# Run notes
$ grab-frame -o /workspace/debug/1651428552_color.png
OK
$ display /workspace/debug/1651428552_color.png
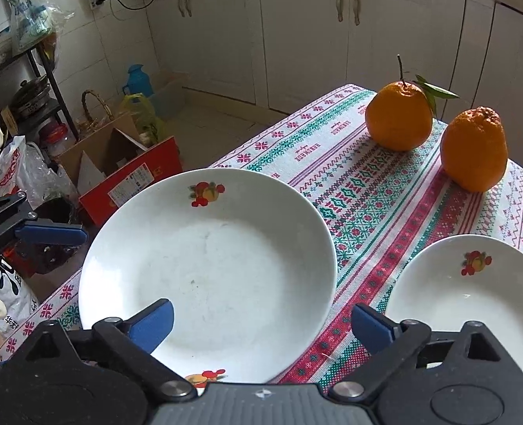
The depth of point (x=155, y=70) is 157.2 cm.
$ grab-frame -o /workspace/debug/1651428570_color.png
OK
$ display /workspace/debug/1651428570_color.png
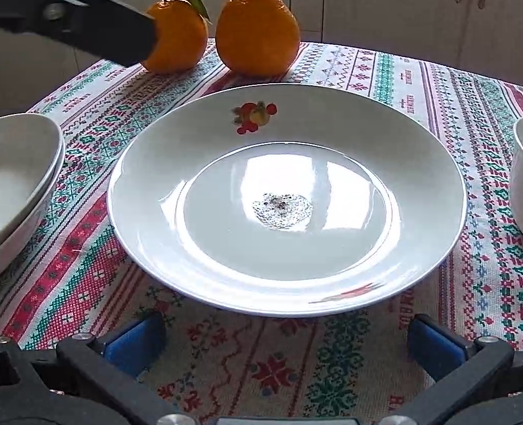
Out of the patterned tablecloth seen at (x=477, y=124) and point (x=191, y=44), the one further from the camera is point (x=191, y=44).
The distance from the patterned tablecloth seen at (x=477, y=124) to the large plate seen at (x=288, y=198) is 20.1 cm.
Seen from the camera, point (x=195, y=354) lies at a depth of 14.4 cm.
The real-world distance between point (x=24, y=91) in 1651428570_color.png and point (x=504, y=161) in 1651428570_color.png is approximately 160.4 cm.
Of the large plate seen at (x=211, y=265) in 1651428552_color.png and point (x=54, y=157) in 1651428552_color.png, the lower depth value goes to the large plate seen at (x=211, y=265) in 1651428552_color.png.
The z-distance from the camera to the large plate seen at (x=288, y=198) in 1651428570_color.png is 21.3 cm.
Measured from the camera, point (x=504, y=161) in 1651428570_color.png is 24.6 cm away.
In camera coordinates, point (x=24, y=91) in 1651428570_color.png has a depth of 125.8 cm.
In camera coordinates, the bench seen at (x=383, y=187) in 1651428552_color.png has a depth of 27.2 cm.
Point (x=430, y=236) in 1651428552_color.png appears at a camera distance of 23.0 cm.
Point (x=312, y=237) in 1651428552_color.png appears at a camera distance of 19.8 cm.
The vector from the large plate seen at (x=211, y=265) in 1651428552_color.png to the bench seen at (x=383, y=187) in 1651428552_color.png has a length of 18.0 cm.
